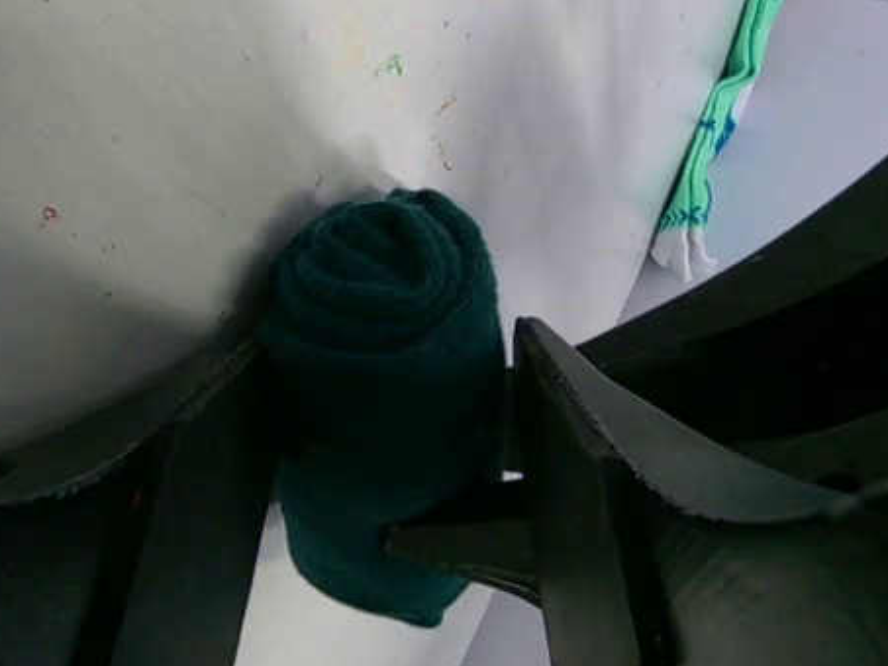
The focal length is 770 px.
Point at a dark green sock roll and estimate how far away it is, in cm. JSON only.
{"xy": [379, 330], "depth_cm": 12.7}
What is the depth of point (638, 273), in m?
0.635
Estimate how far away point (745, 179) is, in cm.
70.4
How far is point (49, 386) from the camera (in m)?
0.102
